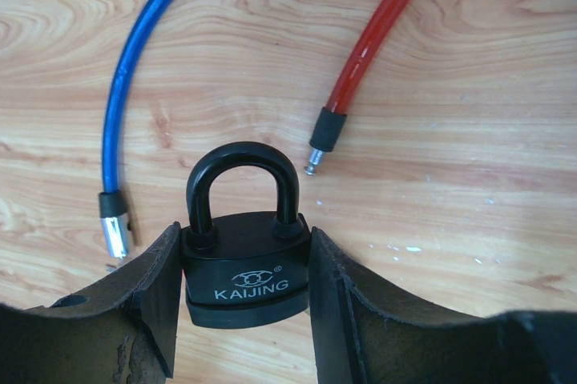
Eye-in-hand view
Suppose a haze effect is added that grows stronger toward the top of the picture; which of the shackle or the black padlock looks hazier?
the shackle
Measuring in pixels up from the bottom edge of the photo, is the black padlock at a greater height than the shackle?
no
